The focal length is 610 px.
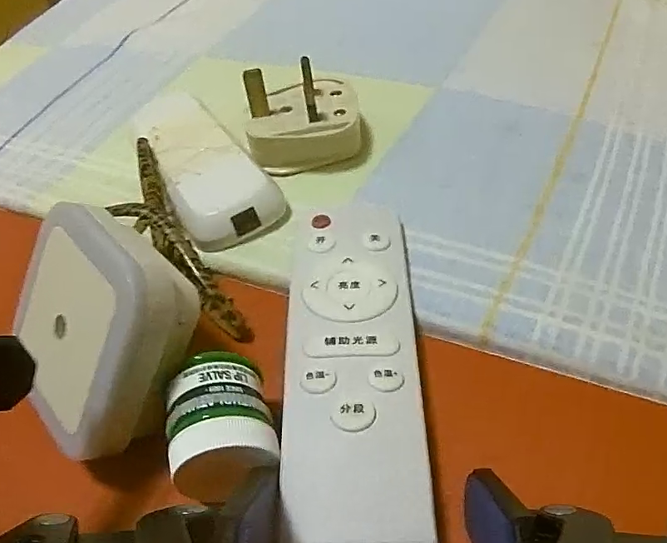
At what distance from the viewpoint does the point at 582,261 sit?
217 millimetres

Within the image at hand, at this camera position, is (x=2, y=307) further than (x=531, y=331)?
Yes

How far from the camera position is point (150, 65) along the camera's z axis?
0.363m

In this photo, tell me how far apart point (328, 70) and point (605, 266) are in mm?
187

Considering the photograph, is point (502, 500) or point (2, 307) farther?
point (2, 307)

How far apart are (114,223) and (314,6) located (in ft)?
0.871

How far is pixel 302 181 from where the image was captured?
26.5 centimetres

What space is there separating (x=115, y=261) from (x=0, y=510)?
9.7 cm

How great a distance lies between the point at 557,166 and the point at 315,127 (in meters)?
0.104

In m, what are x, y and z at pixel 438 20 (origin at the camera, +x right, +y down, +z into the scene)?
(0.062, -0.154, 0.356)

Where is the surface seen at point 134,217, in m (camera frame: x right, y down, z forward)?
(-0.086, -0.024, 0.261)

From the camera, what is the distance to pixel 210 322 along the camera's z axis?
222 mm

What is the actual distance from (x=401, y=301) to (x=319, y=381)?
0.041 m

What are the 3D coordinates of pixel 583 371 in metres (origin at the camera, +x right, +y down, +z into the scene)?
(0.080, 0.031, 0.186)

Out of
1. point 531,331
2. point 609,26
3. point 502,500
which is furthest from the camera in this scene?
point 609,26

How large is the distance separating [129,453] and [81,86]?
265 millimetres

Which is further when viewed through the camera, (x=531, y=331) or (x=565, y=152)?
(x=565, y=152)

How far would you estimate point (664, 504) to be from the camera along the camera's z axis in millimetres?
152

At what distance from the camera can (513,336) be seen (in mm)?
198

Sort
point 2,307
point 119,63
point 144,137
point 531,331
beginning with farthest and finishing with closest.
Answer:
point 119,63 > point 144,137 > point 2,307 > point 531,331

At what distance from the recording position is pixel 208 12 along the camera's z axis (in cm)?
40.7

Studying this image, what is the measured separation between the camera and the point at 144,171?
0.262m

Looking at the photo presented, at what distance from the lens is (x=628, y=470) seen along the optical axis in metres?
0.162
